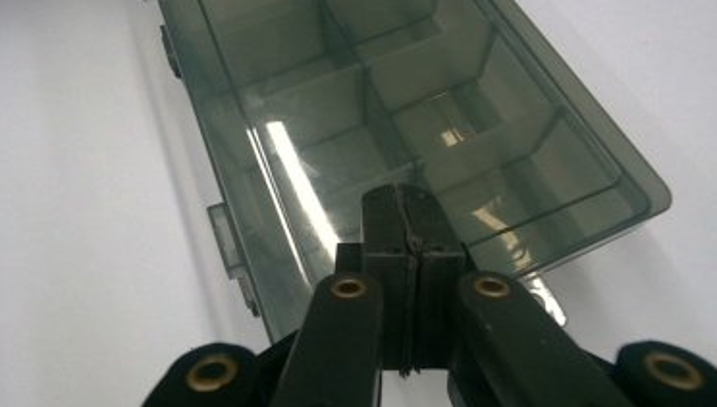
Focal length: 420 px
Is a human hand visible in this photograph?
No, there is no human hand visible in the photograph.
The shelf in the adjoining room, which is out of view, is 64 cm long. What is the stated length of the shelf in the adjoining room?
64 cm.
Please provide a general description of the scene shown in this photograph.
A translucent, grey-green plastic case divided into several compartments rests on a plain white surface. In the foreground, a black gripper with brass-coloured rings at its joints extends over the case, with its two jaws close together.
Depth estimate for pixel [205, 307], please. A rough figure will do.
175 millimeters.
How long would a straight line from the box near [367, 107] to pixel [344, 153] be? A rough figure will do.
24 millimeters.
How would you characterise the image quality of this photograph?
Somewhat soft and grainy.
